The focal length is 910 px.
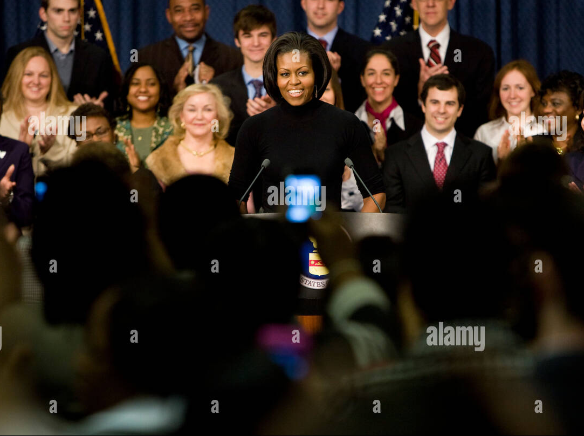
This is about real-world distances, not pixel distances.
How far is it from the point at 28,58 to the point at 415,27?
2.39 metres

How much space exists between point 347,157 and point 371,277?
3.10 feet

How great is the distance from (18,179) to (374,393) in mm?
3079

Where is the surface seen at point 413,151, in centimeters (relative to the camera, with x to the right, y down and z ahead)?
(58, -31, 431)

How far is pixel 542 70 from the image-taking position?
19.8 feet

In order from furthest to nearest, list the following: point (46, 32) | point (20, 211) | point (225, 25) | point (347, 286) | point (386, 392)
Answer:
point (225, 25), point (46, 32), point (20, 211), point (347, 286), point (386, 392)

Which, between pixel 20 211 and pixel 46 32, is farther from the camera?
pixel 46 32

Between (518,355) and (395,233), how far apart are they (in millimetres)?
1059

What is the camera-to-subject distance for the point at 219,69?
5.06 m

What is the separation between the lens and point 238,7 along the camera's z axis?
607cm

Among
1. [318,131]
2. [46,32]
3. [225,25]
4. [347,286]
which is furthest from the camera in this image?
[225,25]

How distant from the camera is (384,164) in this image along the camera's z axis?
434 centimetres

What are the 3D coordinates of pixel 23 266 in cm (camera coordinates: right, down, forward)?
(-59, 11, 199)

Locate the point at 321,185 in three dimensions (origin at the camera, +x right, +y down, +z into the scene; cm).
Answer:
(10, -11, 305)

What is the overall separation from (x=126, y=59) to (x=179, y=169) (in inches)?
79.4

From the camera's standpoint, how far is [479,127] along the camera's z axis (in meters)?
4.79

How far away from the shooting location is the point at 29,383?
170 centimetres

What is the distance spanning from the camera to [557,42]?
19.8 ft

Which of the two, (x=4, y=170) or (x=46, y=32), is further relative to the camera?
(x=46, y=32)

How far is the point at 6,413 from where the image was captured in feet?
5.28

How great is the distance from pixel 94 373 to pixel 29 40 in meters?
3.86

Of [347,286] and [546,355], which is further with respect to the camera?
[347,286]

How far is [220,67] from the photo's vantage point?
506 centimetres
